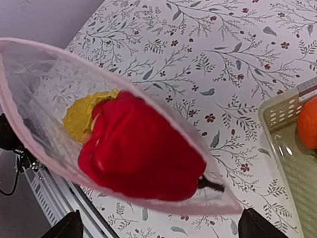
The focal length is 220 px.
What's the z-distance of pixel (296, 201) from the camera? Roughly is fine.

0.26m.

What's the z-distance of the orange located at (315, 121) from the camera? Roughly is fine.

0.23m.

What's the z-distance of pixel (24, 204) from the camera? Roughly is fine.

0.52m.

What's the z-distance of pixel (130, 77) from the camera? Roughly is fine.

0.49m.

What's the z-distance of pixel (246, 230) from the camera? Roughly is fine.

0.09m.

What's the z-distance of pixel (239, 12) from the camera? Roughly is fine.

0.42m.

